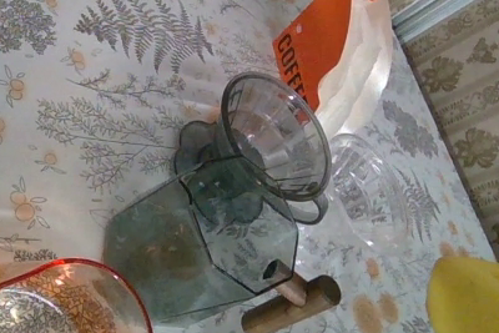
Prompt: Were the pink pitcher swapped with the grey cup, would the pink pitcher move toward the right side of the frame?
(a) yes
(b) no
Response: (a) yes

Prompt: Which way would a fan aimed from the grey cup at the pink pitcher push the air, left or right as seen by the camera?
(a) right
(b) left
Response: (b) left

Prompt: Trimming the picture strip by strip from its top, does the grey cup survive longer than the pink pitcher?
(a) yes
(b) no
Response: (b) no

